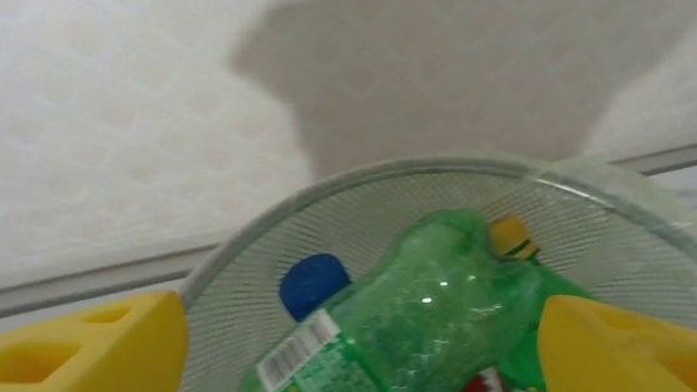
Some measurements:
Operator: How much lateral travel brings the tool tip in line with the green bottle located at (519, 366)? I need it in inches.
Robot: For the green bottle located at (519, 366): 2.8 inches to the right.
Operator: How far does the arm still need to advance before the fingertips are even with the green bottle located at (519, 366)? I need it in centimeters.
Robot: 8.0 centimeters ahead.
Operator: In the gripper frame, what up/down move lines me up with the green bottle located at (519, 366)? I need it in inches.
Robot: The gripper's vertical error to the green bottle located at (519, 366), expressed in its own frame, is 4.5 inches down.
